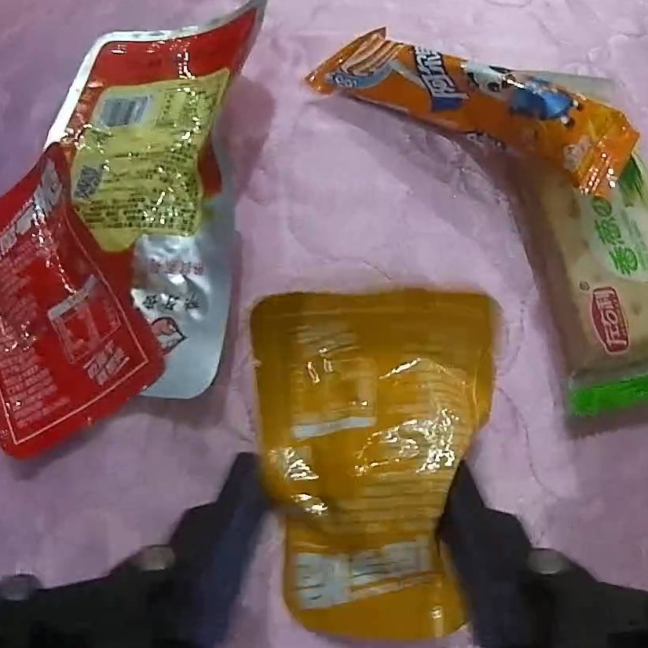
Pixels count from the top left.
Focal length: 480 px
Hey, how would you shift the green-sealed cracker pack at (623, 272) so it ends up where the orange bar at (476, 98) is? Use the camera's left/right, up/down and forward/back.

Left 4.2 centimetres, then up 5.1 centimetres, then forward 0.3 centimetres.

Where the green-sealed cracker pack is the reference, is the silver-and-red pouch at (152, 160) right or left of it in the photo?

Left.

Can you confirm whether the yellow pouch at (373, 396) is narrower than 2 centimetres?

No.

